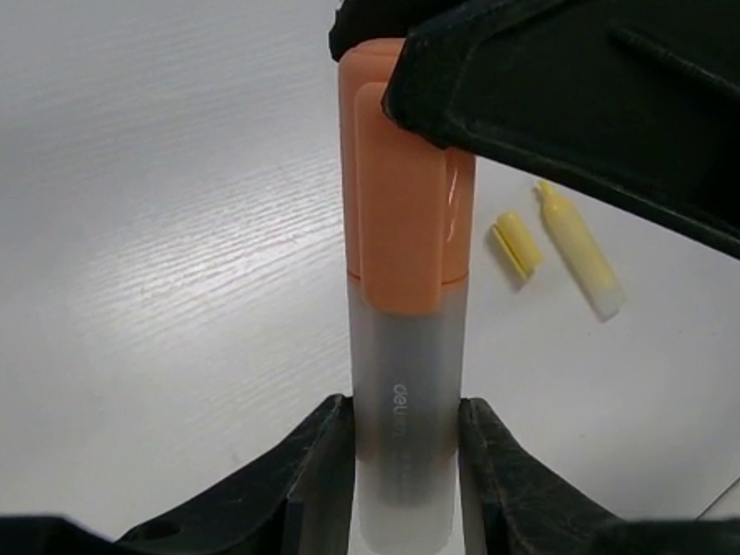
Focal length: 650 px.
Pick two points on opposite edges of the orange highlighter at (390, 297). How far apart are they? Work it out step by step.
Real size: about 2.3 cm
Endpoints: (349, 299), (466, 294)
Size in pixels = sqrt((466 - 349)^2 + (299 - 294)^2) = 117 px
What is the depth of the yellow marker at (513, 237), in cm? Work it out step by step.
Real size: about 4.1 cm
Endpoints: (500, 215), (533, 270)
Size in pixels = sqrt((533 - 500)^2 + (270 - 215)^2) = 64 px
Depth = focal length * real size / size in pixels = 650 * 4.1 / 64 = 41.6 cm
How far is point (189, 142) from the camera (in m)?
0.354
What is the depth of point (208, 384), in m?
0.326
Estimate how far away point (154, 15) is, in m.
0.364
